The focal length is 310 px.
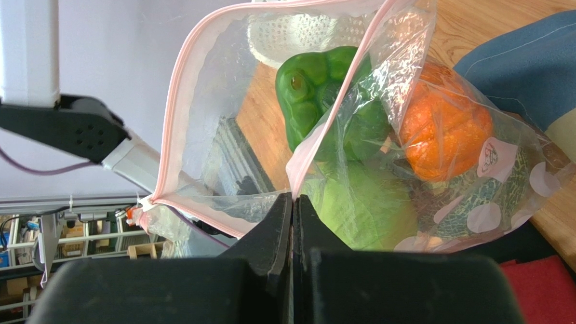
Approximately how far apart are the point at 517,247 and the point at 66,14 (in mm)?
747

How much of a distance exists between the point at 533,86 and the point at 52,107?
48.8 cm

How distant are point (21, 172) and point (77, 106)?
46.5cm

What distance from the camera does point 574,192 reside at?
0.264 m

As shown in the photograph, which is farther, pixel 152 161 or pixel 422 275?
pixel 152 161

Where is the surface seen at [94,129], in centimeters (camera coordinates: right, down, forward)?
(-25.1, -4.2, 40.4)

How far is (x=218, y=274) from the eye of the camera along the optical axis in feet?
0.108

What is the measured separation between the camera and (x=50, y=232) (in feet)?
2.727

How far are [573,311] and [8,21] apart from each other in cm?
58.4

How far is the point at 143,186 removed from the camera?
0.483m

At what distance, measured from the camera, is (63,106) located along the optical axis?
0.404 m

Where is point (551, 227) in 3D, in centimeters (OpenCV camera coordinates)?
(23.9, 5.9, 27.6)

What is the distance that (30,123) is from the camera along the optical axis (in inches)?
14.27

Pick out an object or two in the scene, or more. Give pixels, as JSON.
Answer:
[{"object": "orange pumpkin", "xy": [444, 134]}, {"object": "green bell pepper", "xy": [328, 91]}, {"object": "netted melon", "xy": [508, 185]}, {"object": "pale green cabbage", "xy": [364, 207]}, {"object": "pink zipper", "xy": [170, 106]}]

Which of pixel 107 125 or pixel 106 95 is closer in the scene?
pixel 107 125

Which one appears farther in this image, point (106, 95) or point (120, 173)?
point (106, 95)

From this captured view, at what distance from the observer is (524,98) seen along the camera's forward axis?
22.3cm

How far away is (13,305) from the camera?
3597 mm
